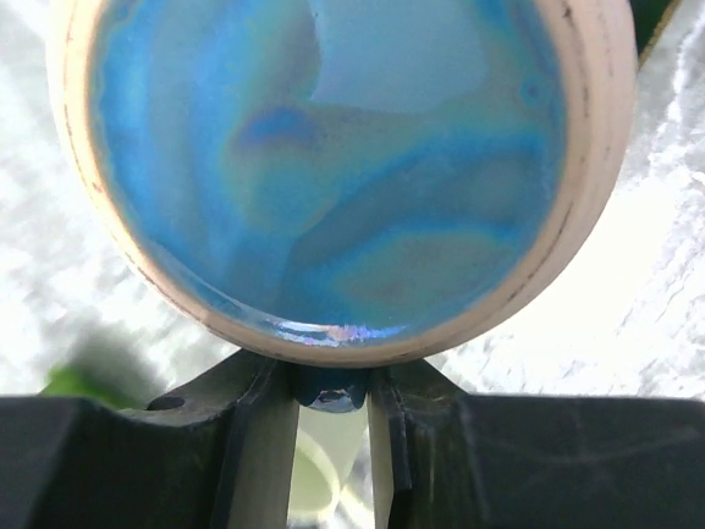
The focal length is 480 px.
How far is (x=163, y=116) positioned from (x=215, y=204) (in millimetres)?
16

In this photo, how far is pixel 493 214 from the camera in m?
0.079

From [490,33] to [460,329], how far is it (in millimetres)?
49

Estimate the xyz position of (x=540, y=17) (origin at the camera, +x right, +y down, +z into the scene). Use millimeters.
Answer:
(26, -34, 65)

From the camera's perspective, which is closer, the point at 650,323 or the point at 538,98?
the point at 538,98

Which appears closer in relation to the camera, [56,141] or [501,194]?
[501,194]

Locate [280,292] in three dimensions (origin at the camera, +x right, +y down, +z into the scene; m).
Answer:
(-0.013, 0.005, 0.088)

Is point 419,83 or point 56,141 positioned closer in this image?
point 419,83

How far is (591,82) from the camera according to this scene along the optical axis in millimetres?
68

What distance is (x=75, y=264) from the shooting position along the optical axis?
0.376 m

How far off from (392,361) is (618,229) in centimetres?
17.6

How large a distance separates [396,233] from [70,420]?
5.7cm

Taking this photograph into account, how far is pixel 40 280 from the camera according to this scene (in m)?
0.403

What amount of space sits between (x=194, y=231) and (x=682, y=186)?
20.9 centimetres

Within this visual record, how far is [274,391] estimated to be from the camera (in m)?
0.095

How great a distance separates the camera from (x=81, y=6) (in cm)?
6.9

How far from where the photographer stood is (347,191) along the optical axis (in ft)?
0.262

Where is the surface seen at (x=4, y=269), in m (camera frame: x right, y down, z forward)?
(-0.305, 0.004, 0.415)

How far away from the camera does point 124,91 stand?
0.075 metres

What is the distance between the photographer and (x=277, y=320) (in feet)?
0.294

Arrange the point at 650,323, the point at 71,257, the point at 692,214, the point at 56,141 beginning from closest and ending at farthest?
the point at 692,214, the point at 650,323, the point at 56,141, the point at 71,257

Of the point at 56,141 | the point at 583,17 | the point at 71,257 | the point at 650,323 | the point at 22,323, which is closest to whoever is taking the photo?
the point at 583,17
